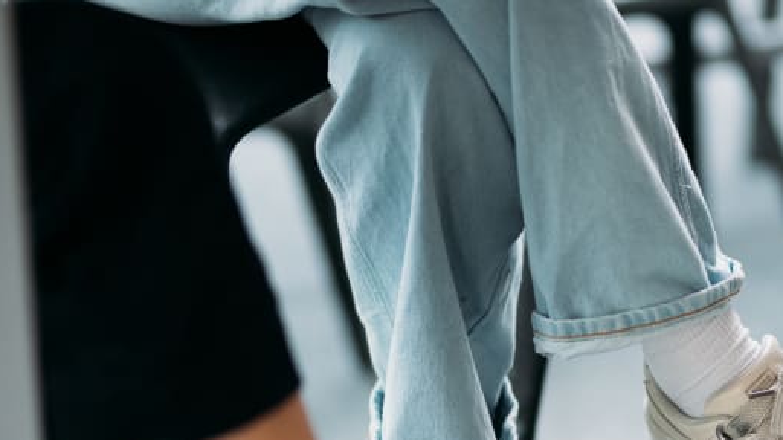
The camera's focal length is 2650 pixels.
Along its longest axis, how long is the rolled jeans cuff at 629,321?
0.6ft
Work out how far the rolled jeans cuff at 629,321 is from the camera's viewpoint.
6.8ft
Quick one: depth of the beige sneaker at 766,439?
7.0ft
